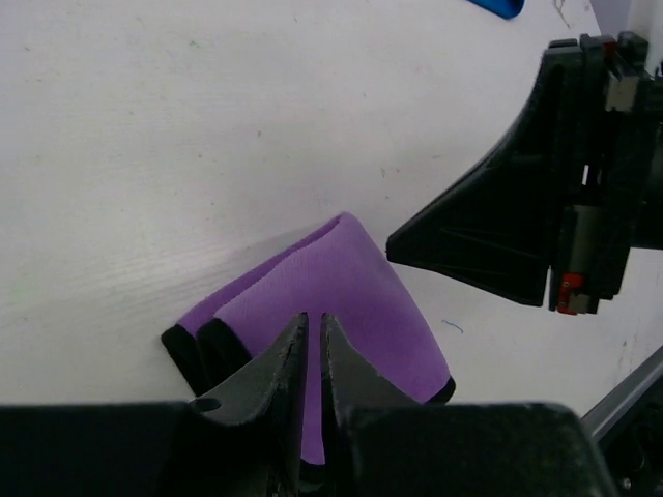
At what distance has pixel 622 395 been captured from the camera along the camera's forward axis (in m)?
0.416

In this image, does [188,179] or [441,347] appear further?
[441,347]

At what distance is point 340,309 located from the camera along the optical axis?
0.224 meters

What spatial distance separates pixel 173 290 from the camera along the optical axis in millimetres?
227

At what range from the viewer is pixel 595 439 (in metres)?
0.373

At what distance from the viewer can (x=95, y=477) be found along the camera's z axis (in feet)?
0.098

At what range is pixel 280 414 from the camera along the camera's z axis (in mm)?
64

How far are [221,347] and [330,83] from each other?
0.221 meters

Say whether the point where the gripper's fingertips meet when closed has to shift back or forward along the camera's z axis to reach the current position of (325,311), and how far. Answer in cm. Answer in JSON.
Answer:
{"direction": "forward", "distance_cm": 7.0}

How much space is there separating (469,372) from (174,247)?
242mm

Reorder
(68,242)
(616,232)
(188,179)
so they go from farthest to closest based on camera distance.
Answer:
(188,179), (68,242), (616,232)

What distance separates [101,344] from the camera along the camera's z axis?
0.205 m

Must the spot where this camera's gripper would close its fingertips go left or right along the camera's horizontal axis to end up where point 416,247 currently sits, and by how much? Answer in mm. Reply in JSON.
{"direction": "right", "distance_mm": 48}

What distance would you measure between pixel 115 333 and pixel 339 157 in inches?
7.32

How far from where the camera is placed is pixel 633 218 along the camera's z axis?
0.133 meters

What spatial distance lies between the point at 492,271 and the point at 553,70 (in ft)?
0.288

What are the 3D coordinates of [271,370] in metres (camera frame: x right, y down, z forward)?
(-0.015, 0.027, 0.091)

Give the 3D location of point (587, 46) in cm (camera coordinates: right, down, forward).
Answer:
(8.2, -6.7, 13.0)

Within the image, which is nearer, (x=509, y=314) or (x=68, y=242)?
(x=68, y=242)

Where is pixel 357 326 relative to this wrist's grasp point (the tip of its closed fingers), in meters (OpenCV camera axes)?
(0.019, 0.019, 0.084)

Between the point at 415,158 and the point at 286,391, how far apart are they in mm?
288

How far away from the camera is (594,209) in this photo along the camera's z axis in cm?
14.3

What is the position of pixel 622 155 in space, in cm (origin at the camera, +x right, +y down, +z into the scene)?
(9.0, -3.0, 12.6)

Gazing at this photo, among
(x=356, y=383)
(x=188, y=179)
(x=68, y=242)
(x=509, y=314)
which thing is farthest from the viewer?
(x=509, y=314)

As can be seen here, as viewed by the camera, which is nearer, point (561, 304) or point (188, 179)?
point (561, 304)

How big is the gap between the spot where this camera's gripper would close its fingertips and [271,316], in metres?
0.053

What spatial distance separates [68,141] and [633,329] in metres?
0.560
